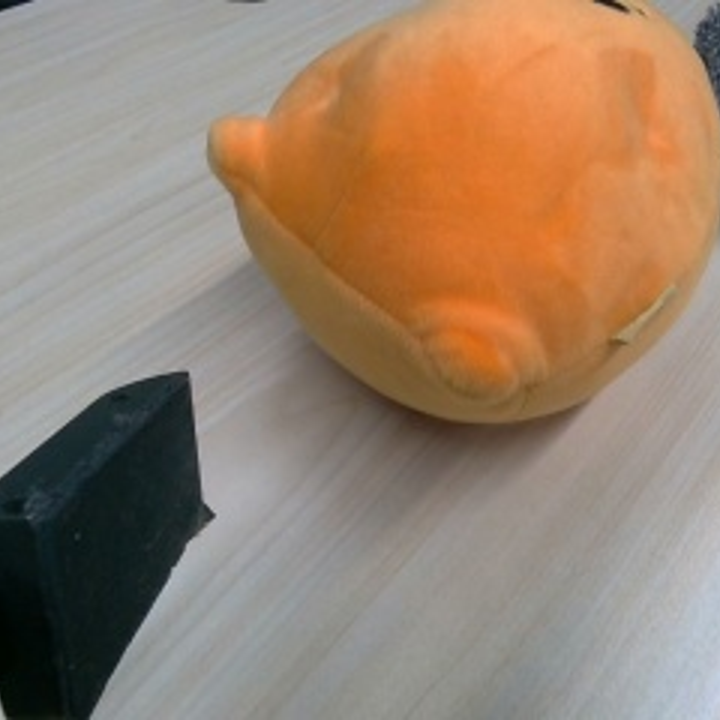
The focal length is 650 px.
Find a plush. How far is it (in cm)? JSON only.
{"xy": [484, 211], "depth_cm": 13.9}
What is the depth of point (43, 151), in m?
0.302
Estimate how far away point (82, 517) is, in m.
0.066
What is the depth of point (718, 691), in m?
0.160
